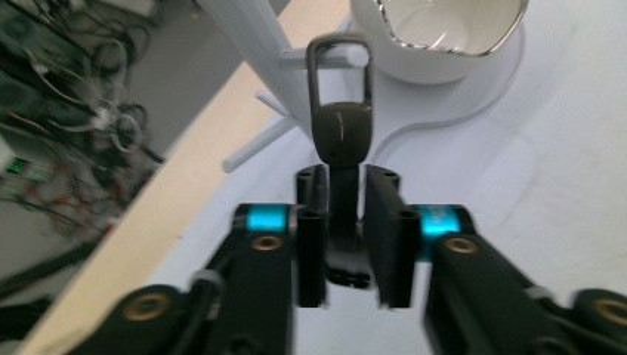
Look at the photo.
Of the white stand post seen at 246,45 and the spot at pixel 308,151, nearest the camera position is the white stand post seen at 246,45.
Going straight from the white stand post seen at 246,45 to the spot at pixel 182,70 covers 49.2 in.
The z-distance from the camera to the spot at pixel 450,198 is 11.1 in.
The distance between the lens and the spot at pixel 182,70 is 48.2 in.
